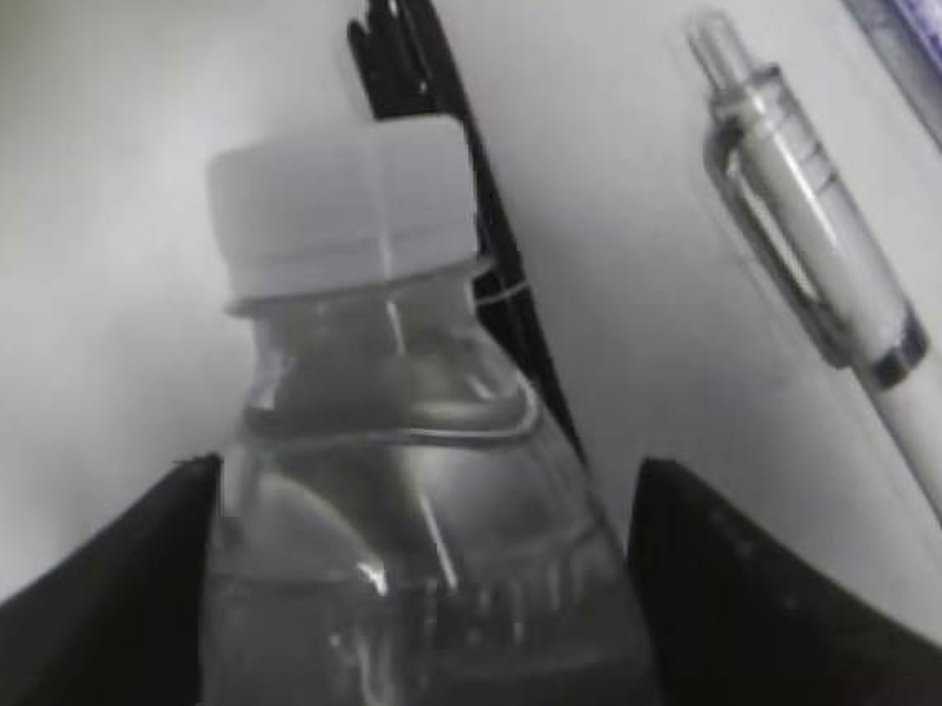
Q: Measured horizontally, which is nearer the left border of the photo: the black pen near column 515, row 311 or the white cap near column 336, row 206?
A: the white cap
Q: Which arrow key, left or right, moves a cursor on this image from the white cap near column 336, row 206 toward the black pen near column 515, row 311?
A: right
